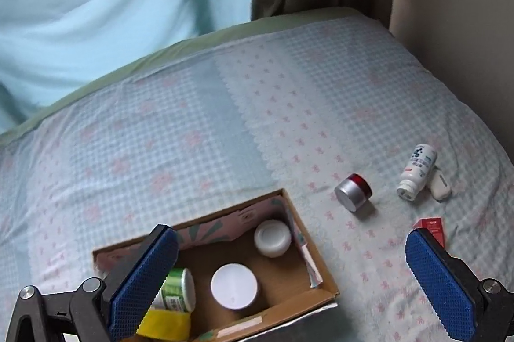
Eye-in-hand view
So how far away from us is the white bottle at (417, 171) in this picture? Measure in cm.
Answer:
The camera is 44.5 centimeters from the white bottle at (417, 171).
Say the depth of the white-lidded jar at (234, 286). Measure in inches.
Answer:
I'd estimate 13.7 inches.
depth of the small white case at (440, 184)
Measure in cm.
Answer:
It's about 46.1 centimeters away.
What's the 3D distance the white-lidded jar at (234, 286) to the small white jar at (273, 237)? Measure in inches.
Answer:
It's about 3.7 inches.
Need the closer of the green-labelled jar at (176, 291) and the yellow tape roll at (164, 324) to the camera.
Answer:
The yellow tape roll is closer.
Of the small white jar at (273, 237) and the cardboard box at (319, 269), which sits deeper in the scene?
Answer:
The small white jar is more distant.
